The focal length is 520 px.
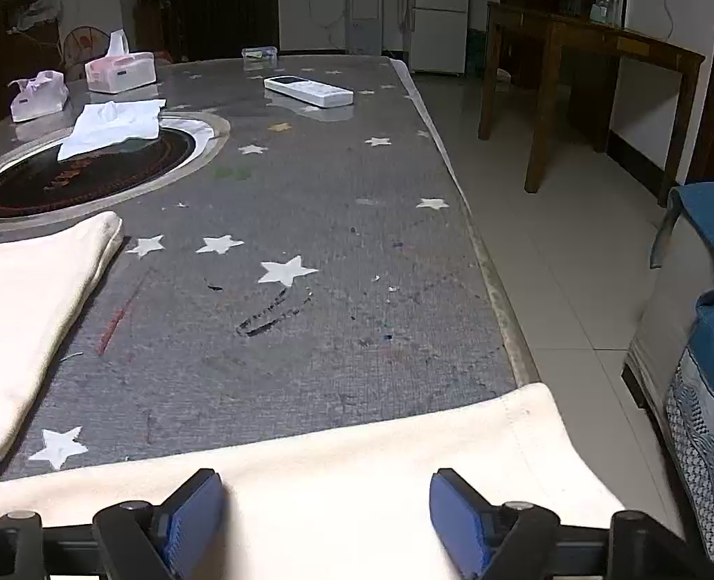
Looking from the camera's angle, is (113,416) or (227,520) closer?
(227,520)

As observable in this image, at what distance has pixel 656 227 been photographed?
197.9cm

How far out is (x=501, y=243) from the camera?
1736mm

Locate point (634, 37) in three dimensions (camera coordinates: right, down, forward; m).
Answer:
(1.134, -1.069, 1.702)

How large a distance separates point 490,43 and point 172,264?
262.3cm

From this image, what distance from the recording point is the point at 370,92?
0.648 meters

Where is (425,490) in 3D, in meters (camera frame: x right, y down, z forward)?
(0.023, 0.063, 0.154)

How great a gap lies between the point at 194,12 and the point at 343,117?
14.967ft

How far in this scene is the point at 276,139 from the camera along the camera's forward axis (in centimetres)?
46.7

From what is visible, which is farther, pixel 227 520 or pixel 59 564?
pixel 227 520

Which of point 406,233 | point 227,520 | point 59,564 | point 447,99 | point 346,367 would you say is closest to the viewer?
point 59,564

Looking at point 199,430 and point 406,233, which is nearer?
point 199,430

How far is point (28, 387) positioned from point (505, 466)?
0.192m

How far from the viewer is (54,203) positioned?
1.232 ft

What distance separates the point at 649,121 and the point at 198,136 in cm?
252.4

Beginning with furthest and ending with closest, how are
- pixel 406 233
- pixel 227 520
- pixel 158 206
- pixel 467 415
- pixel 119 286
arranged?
pixel 158 206 → pixel 406 233 → pixel 119 286 → pixel 467 415 → pixel 227 520

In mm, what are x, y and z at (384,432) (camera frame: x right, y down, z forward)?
(10, 48, 170)

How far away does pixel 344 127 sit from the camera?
0.503 meters

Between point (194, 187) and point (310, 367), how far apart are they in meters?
0.224

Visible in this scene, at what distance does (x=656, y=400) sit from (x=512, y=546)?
1.115m

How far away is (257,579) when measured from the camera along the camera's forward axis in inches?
5.13

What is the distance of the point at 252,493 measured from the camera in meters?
0.151

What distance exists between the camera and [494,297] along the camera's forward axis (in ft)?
0.861
